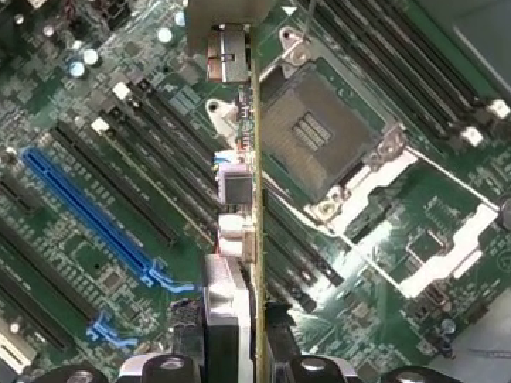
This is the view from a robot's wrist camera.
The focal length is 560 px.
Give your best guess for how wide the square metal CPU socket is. 5.8 centimeters
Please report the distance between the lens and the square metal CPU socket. Roughly 30.3 centimeters from the viewpoint.
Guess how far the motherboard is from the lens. It's 30.2 centimeters away.
